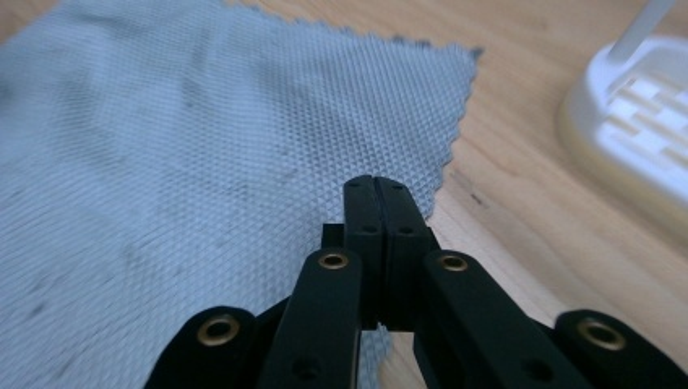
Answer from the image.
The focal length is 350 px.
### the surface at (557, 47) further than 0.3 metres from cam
no

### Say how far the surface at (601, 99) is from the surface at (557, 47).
around 0.071 metres

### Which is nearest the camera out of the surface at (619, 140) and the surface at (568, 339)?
the surface at (568, 339)

